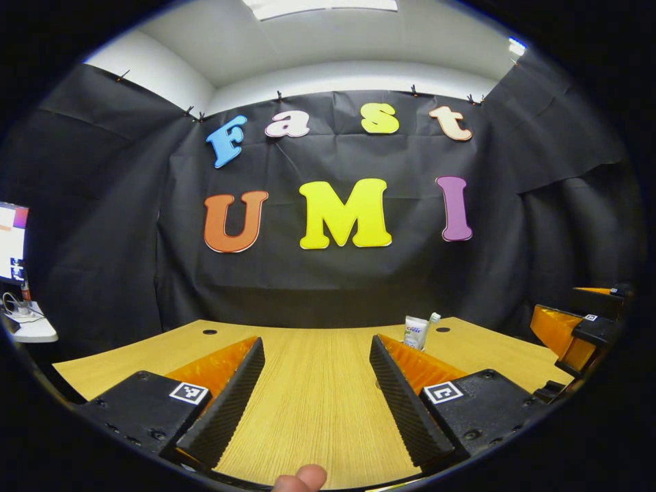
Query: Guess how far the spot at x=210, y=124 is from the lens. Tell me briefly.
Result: The spot at x=210, y=124 sits 66.1cm from the camera.
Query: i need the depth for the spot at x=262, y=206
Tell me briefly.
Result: The distance between the lens and the spot at x=262, y=206 is 60.8cm.
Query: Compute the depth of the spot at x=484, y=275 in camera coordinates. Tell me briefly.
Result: Relative to the camera, the spot at x=484, y=275 sits at a depth of 51.7cm.
